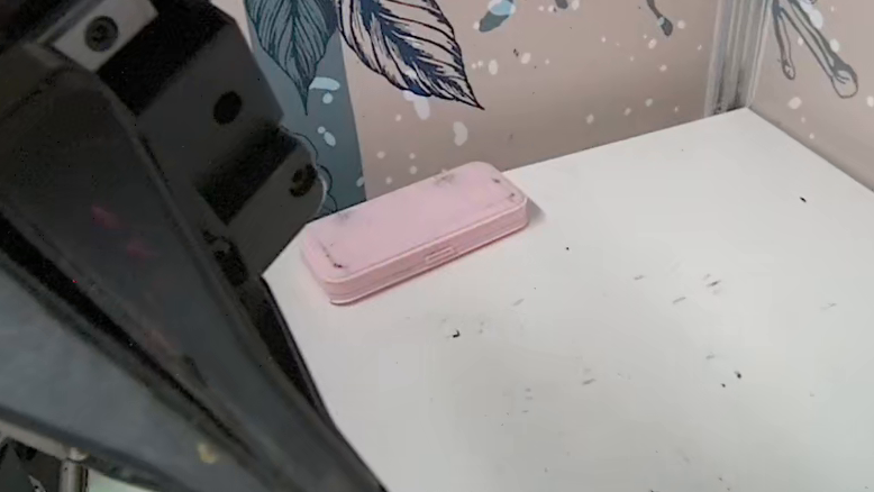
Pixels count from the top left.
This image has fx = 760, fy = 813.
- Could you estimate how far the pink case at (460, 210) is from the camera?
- 68.5 centimetres
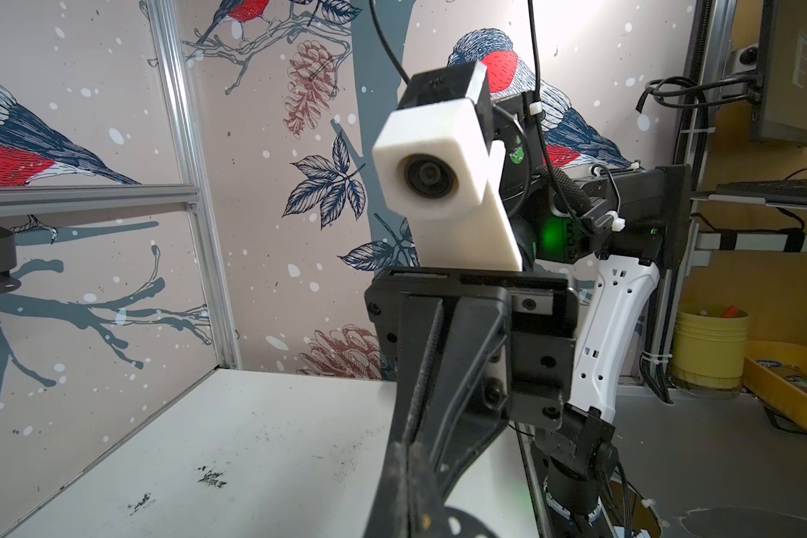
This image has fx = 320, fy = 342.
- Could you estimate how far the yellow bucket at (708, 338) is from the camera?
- 60.0 centimetres
